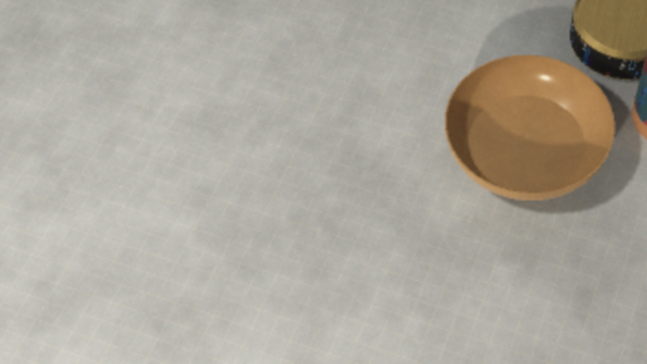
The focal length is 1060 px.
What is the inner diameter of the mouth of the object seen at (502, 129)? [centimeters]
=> 12.5
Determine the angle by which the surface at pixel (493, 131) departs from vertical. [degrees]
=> 90
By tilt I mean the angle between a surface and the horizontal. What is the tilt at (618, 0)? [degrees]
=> 0
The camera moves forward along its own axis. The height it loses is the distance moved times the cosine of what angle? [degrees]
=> 32
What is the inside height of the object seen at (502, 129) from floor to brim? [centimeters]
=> 2.8
